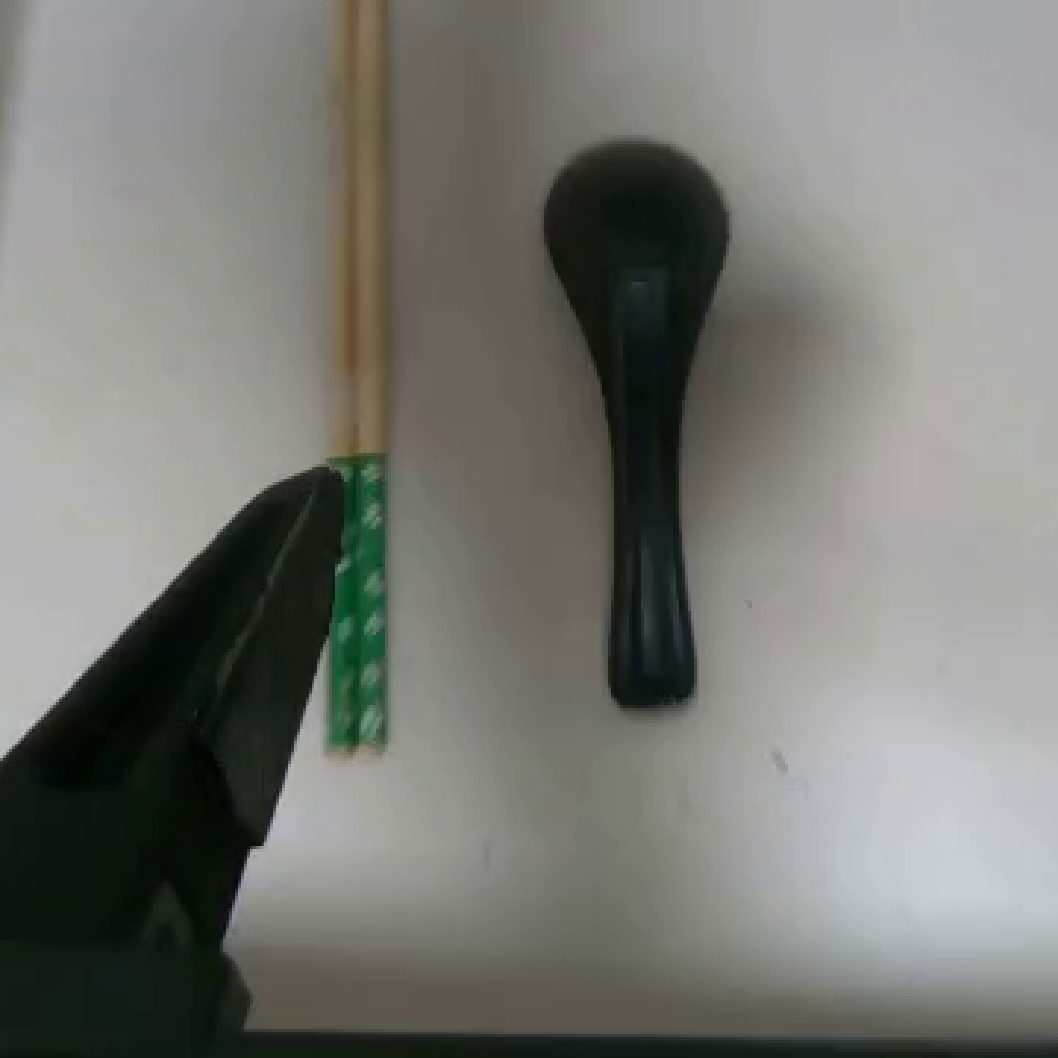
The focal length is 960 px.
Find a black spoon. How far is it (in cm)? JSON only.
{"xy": [642, 383], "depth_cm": 24.1}
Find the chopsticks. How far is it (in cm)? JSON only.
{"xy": [365, 298], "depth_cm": 25.2}
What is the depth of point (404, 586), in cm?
25.0
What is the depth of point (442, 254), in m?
0.257
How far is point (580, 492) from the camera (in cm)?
25.5
